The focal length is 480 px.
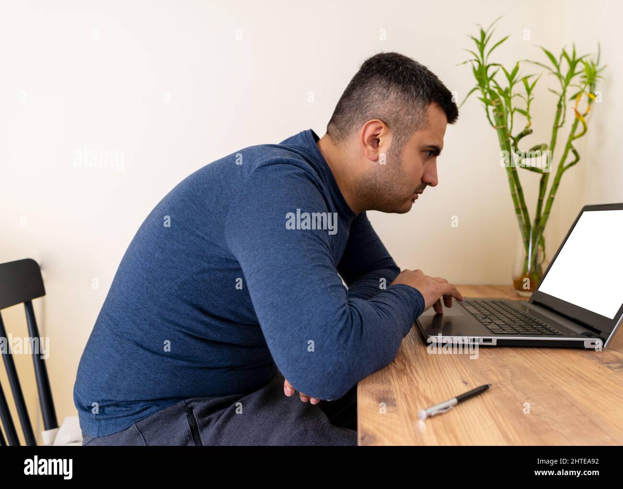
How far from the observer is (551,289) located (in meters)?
1.09

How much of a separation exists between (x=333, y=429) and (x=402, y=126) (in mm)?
563

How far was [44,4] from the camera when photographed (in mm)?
1483

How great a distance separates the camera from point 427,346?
83cm

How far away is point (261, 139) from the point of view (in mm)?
1516

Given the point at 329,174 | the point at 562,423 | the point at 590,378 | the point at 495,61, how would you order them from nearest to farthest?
the point at 562,423
the point at 590,378
the point at 329,174
the point at 495,61

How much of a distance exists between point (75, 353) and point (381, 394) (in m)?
1.31

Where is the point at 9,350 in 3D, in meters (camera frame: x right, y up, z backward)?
(-0.72, -0.25, -1.13)

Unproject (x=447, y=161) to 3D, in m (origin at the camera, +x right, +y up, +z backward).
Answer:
(0.43, 0.27, -1.52)

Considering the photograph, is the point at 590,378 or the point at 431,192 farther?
the point at 431,192

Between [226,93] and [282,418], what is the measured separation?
3.52 ft

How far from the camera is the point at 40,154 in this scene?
1.51 metres

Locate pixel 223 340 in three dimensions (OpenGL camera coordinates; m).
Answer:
(-0.16, -0.17, -0.86)

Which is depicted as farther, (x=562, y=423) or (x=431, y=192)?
(x=431, y=192)

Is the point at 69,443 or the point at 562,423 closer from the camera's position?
the point at 562,423

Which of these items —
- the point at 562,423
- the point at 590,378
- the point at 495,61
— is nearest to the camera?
the point at 562,423

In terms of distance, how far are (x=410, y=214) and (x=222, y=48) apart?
791mm

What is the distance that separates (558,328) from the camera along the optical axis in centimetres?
89

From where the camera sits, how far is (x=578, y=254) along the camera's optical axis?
105cm

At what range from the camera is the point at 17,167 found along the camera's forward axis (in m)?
1.51

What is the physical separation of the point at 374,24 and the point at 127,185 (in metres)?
0.93

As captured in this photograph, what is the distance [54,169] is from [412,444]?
145 centimetres

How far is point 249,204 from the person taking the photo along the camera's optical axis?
2.27 feet
